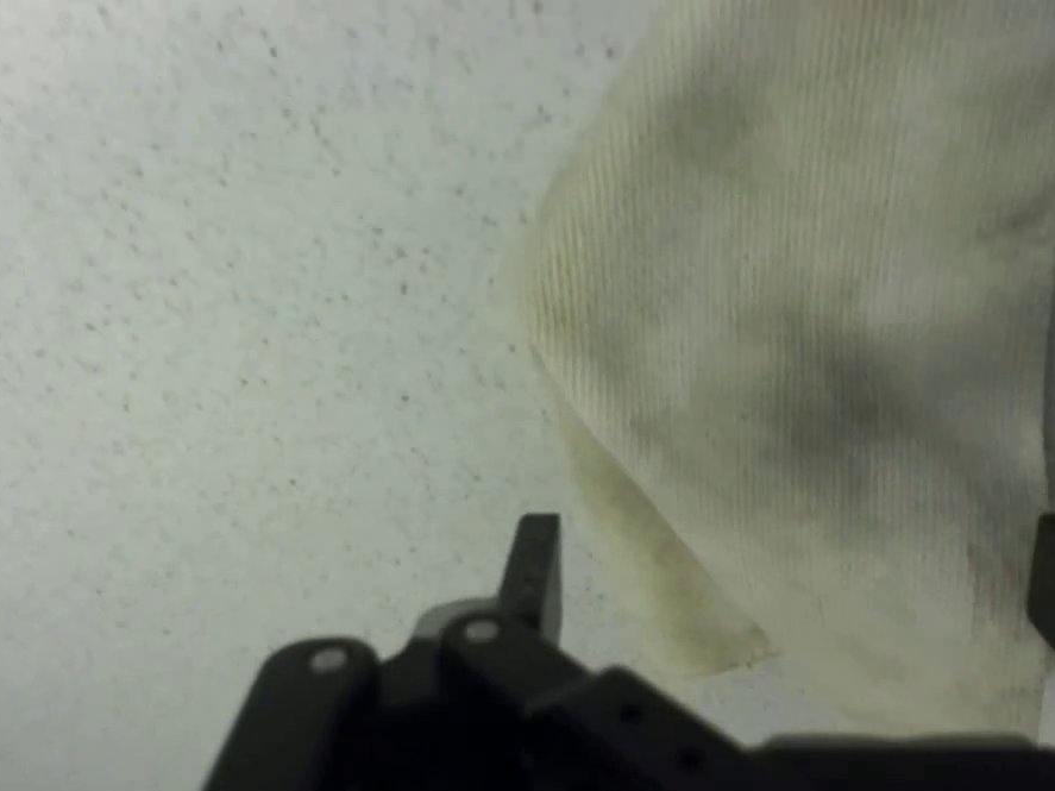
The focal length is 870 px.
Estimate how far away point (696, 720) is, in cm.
9.2
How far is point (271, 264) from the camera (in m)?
0.238
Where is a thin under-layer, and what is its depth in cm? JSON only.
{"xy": [679, 584], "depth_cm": 27.8}
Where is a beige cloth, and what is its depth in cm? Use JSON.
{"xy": [833, 311], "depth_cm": 22.3}
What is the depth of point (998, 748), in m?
0.096
